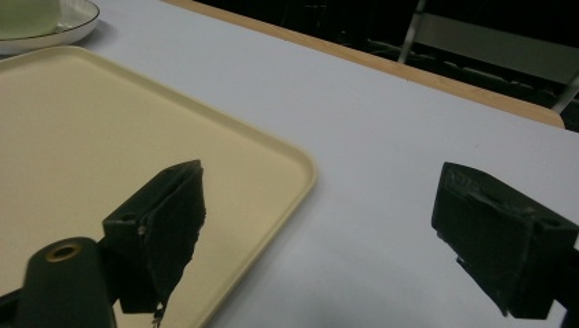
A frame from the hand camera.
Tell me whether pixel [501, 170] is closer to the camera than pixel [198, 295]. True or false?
False
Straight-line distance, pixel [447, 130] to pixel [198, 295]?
29.8 cm
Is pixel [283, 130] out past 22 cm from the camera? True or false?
True
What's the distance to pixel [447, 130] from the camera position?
32.8 cm
